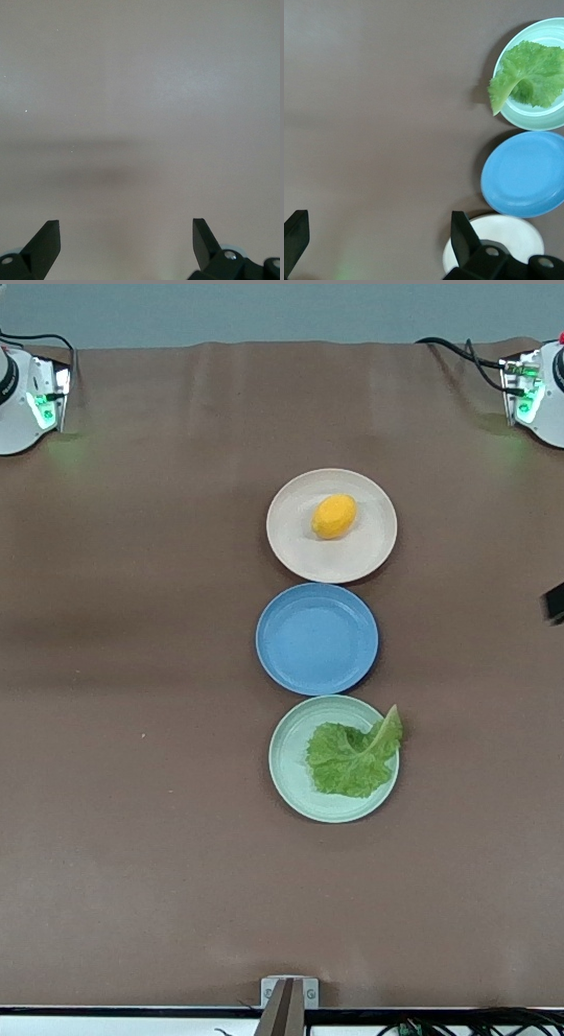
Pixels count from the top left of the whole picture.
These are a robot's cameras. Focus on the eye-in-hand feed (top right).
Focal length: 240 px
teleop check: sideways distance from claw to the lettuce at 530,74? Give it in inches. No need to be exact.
10 inches right
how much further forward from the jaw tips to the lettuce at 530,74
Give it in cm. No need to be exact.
28 centimeters
